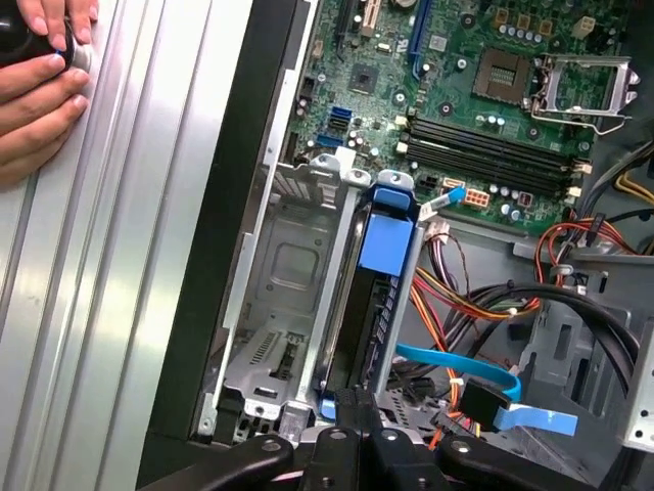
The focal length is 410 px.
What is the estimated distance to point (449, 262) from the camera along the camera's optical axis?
0.343 m

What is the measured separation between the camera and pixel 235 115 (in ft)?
0.576

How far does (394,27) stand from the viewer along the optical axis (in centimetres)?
32.9

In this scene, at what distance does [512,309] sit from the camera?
0.291 metres

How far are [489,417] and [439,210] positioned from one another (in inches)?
8.52

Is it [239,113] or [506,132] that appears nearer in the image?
[239,113]

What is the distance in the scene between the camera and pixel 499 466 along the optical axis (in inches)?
3.84

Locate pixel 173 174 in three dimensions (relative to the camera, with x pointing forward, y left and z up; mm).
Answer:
(352, 135, 67)

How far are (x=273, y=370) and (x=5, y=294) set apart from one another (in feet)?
0.912

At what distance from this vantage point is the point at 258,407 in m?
0.193

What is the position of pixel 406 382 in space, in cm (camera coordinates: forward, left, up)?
(28.3, -5.6, -9.2)

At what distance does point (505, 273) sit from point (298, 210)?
0.606 ft

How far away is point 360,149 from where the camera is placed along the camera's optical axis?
330 mm

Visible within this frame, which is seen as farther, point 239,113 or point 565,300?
point 565,300

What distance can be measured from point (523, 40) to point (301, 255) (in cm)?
25.5

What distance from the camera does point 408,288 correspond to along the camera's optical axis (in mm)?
204

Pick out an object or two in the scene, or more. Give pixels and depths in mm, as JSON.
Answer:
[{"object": "disk", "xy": [362, 318], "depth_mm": 198}]

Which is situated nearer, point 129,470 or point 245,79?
point 245,79
